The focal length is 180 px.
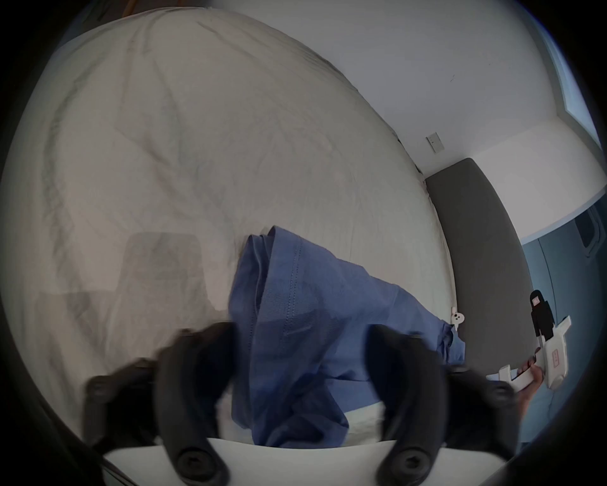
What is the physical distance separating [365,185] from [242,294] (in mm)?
277

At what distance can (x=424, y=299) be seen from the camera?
0.365m

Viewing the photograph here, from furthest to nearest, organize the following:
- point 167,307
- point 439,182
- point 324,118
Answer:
point 439,182, point 324,118, point 167,307

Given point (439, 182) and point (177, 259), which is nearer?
point (177, 259)

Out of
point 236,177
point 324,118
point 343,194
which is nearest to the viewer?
point 236,177

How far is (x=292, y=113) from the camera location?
0.741 ft

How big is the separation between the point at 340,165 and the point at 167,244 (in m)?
0.250

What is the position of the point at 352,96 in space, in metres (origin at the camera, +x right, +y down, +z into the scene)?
(0.217, -0.664, 0.614)

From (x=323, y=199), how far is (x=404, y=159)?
935 mm

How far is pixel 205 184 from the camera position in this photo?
11.8cm

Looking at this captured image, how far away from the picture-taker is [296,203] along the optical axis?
173 millimetres

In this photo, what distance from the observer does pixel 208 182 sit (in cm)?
12.0

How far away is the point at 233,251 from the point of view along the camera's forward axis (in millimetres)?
120

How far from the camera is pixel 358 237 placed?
0.227 meters

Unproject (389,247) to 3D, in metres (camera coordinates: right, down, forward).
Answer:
(0.148, 0.006, 0.288)

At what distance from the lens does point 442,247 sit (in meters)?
0.798

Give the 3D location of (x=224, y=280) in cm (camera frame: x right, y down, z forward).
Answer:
(-5.2, 2.4, 11.0)

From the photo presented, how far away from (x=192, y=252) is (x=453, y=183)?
5.205 feet

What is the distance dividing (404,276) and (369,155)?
28.7cm

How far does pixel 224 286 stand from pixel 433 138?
159.0cm

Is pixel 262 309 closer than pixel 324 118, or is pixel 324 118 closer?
pixel 262 309

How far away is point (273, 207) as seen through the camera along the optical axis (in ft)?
0.504

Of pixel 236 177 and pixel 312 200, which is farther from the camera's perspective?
pixel 312 200
